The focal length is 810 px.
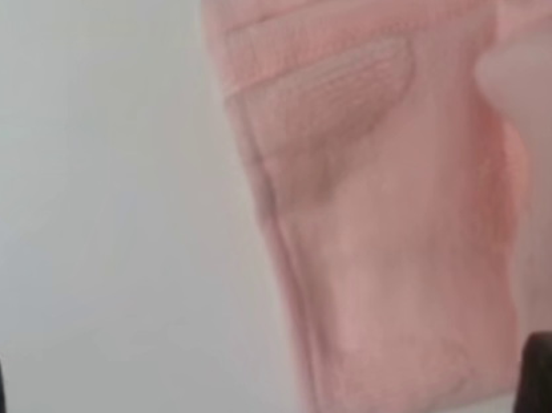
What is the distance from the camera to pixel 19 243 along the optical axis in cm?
22.7

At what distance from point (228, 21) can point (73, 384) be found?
11.5 cm

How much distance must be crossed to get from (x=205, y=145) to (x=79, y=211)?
0.041 m

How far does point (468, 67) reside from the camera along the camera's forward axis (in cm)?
21.9

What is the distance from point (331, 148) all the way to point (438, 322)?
60 mm

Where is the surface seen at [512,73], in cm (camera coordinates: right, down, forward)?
(6.0, -3.4, 21.0)

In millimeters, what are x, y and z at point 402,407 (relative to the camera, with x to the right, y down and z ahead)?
(37, 59, 245)

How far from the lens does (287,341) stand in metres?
0.239

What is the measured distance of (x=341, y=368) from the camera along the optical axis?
0.241 metres

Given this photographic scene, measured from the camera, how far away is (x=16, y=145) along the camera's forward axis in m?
0.219

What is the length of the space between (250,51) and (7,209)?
8.1cm

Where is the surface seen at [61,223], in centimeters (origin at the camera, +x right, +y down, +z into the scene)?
(-6.0, 0.5, 22.6)

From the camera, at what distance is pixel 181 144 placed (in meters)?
0.221

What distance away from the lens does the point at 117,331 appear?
23.6 centimetres

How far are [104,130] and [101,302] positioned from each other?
51 millimetres

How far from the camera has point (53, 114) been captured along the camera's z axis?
217 millimetres

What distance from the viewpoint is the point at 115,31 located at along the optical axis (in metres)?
0.211

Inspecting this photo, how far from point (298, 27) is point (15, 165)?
8.7 centimetres
